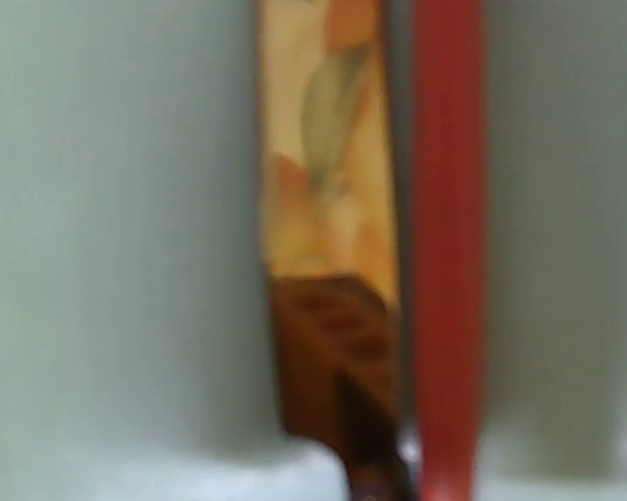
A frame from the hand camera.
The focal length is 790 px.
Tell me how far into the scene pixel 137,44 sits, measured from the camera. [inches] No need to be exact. 4 inches
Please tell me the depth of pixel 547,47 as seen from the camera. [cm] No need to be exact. 9 centimeters
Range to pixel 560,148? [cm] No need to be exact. 9 centimeters
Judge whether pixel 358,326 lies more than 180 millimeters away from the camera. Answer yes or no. no
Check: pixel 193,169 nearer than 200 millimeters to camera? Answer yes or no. yes
